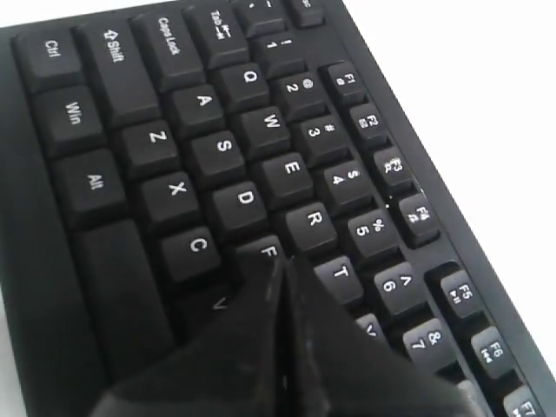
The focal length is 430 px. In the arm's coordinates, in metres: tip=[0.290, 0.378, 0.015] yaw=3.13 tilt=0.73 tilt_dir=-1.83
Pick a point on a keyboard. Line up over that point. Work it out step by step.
Keyboard: at (184, 136)
Going straight down, the gripper lands at: (277, 312)
Offset right in the image ≈ -0.032 m
Offset up in the image ≈ 0.056 m
Image right, in the arm's axes = (cos(yaw), sin(yaw)) = (cos(3.13), sin(3.13)) = (-1.000, 0.012)
Image up, in the arm's axes = (-sin(yaw), cos(yaw)) = (-0.012, -1.000)
Move = offset right × image right + offset up × image up = -0.032 × (-1.000, 0.012) + 0.056 × (-0.012, -1.000) = (0.031, -0.056) m
Goal = tip + move = (0.290, 0.378) + (0.031, -0.056) = (0.321, 0.322) m
Distance to move = √(0.031² + (-0.056)²) = 0.064 m
Lined up before the move (within 0.02 m)? 0.064 ≥ 0.02, so no
